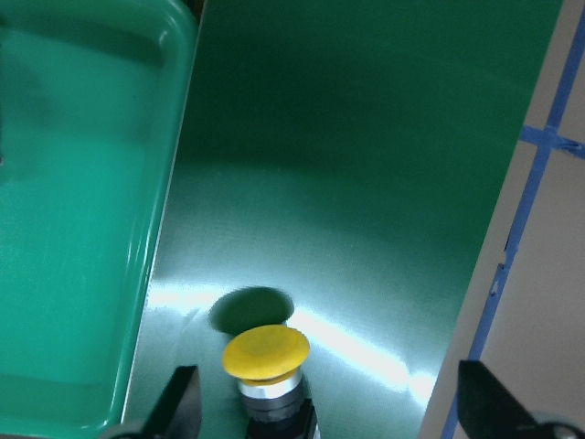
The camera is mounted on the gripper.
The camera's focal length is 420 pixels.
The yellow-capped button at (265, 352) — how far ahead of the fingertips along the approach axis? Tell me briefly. 2.5 centimeters along the approach axis.
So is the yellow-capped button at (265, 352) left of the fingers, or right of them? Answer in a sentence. That's left.
